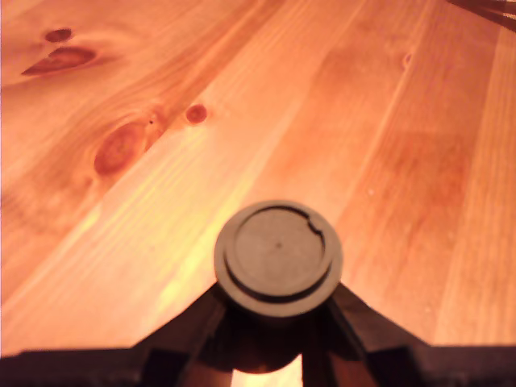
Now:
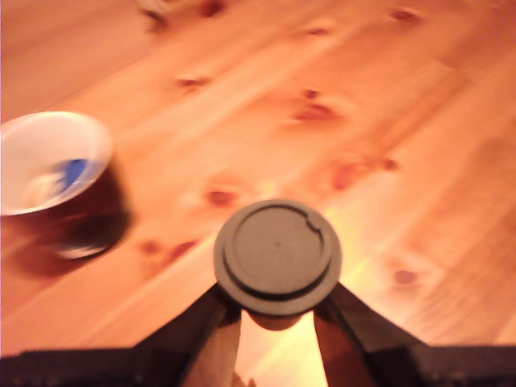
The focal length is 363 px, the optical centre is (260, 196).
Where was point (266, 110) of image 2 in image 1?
out of view
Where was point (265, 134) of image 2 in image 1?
out of view
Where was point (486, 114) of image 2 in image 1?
[322, 23]
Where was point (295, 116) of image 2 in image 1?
[33, 70]
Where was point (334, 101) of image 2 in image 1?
[100, 39]
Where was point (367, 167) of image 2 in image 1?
[159, 125]
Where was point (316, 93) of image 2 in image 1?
[69, 33]
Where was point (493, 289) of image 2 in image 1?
[393, 272]
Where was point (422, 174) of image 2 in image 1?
[248, 117]
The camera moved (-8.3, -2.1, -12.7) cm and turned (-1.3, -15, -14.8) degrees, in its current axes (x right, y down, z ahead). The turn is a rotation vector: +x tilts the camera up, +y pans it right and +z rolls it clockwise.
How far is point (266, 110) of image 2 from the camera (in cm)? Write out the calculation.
In image 1: out of view, so can't triangulate
Estimated depth ≈ 35.7 cm
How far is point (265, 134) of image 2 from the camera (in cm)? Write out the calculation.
In image 1: out of view, so can't triangulate
Estimated depth ≈ 33.9 cm
